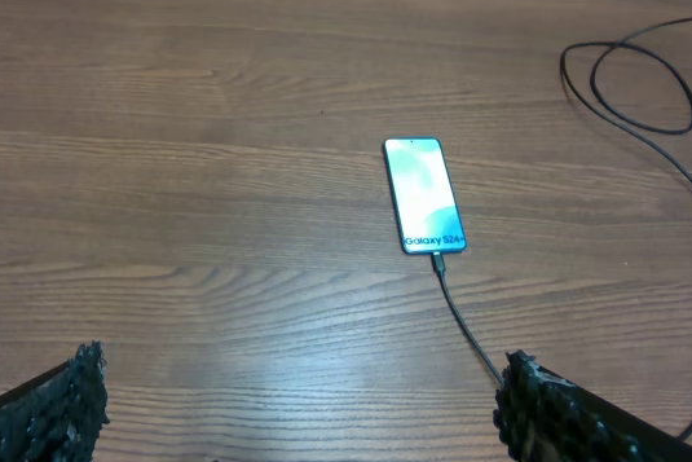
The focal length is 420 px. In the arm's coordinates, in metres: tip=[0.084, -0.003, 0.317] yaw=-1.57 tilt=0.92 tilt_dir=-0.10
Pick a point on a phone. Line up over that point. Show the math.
Phone: at (431, 229)
Spot straight below the gripper: (259, 420)
Gap right in the picture: about 0.186 m
Gap up in the picture: about 0.206 m
Picture right, in the arm's axes = (cos(yaw), sin(yaw)) = (cos(-1.57), sin(-1.57)) = (0.001, -1.000)
Picture up, in the arm's axes = (-sin(yaw), cos(yaw)) = (1.000, 0.001)
Move = gap right * picture right + gap up * picture up = 0.186 * (0.001, -1.000) + 0.206 * (1.000, 0.001) = (0.206, -0.186) m
Target = tip + move = (0.084, -0.003) + (0.206, -0.186) = (0.290, -0.189) m
Length of the move = sqrt(0.206^2 + (-0.186)^2) = 0.278 m
Lined up before moving (within 0.02 m)? 0.278 >= 0.02, so no
